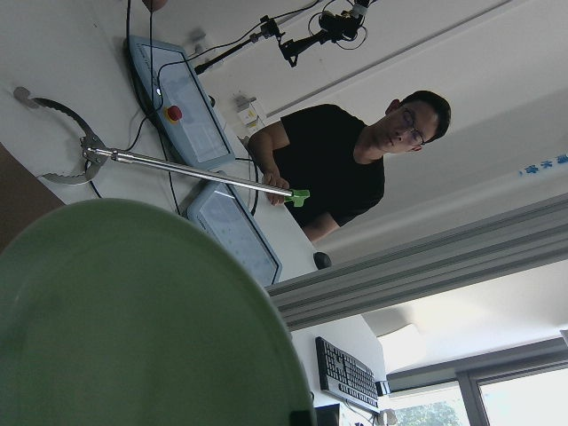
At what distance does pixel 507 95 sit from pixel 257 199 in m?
1.79

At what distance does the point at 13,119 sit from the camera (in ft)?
1.80

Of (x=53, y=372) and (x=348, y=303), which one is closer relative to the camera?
(x=53, y=372)

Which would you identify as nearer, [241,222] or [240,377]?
[240,377]

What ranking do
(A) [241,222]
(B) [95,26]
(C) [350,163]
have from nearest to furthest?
(B) [95,26]
(A) [241,222]
(C) [350,163]

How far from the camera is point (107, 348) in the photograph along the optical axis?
0.22m

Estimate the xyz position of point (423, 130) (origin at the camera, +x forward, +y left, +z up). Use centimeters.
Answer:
(141.2, -47.9, 28.8)

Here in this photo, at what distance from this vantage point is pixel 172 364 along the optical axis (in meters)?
0.22

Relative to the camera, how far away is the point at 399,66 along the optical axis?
2239 millimetres

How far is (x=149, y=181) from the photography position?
762mm

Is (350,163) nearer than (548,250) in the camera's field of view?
No

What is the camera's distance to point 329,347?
1.22 m

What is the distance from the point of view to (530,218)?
0.39 m

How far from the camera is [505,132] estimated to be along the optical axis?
2339mm

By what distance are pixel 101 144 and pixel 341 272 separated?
43.5 centimetres

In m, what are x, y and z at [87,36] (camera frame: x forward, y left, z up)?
(0.747, 0.357, 0.324)

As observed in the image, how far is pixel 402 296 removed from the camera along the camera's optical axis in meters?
0.45

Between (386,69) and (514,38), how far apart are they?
0.65 m

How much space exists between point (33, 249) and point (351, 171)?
1357 mm

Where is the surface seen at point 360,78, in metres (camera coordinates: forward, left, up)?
(2.279, -0.425, 0.754)

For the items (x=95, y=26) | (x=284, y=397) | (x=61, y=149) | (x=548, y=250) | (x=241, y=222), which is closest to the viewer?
(x=284, y=397)

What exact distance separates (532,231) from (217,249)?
312mm

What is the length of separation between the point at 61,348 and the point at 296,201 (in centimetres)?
104.8
